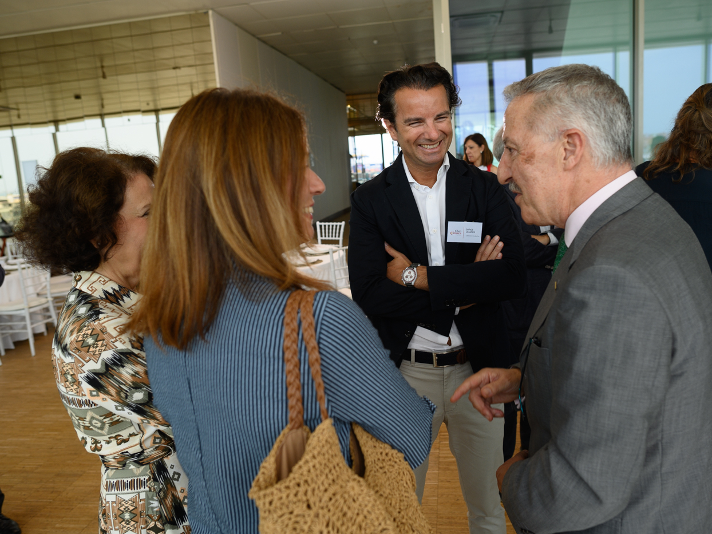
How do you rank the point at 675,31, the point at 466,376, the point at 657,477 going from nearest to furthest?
the point at 657,477
the point at 466,376
the point at 675,31

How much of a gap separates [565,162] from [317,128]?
1367 cm

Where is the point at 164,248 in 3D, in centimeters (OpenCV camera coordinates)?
(-32, -3, 83)

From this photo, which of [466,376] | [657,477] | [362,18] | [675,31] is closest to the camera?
[657,477]

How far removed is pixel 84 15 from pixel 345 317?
919 cm

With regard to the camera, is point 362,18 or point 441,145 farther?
point 362,18

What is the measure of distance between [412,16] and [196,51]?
3.88 meters

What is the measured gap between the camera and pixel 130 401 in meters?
1.10

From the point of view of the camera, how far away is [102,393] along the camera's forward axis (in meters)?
1.09

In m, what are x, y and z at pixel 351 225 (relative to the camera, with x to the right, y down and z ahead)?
(-0.02, -0.16, 1.92)

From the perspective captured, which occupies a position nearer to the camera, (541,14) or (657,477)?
(657,477)

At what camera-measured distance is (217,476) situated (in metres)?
0.84

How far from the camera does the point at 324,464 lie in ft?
2.29

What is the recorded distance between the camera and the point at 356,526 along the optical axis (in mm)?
706

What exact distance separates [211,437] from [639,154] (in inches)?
237

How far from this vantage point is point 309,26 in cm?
932

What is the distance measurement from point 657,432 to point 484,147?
484 centimetres

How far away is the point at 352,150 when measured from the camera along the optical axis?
67.1 feet

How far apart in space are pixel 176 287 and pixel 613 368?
28.4 inches

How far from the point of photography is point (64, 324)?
1.16 m

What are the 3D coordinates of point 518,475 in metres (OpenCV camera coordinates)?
(0.32, 0.42, 0.98)

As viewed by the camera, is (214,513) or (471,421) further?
(471,421)

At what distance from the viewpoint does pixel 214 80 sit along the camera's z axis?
862 cm
